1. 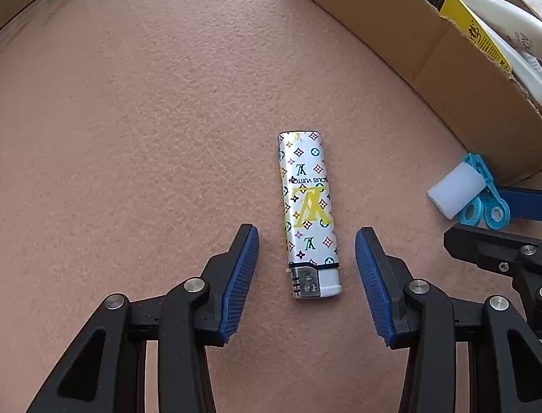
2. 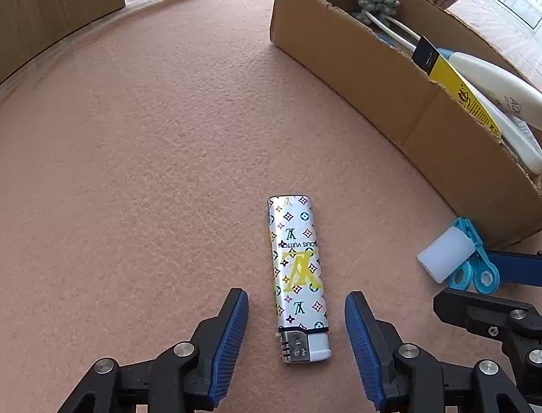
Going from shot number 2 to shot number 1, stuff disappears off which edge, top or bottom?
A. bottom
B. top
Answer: B.
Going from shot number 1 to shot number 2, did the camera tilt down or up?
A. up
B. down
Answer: A.
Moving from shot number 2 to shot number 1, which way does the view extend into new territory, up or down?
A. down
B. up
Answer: A.
